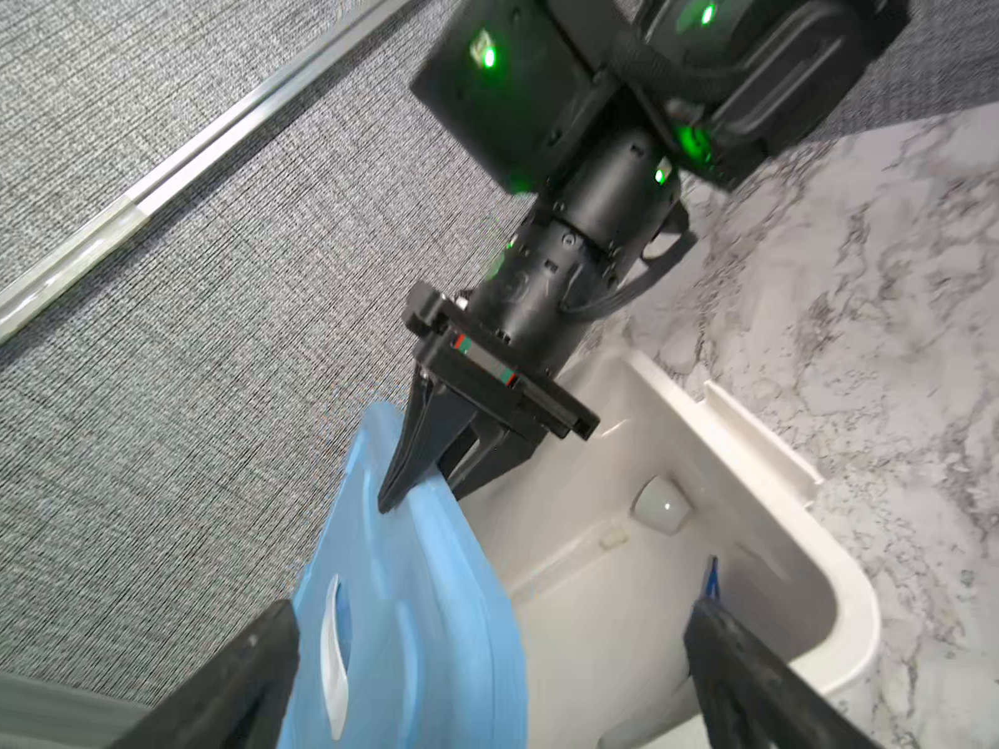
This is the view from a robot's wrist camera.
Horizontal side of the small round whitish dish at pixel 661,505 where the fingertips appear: left
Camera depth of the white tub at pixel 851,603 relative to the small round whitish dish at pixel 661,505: closer.
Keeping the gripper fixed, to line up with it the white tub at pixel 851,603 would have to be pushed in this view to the left.
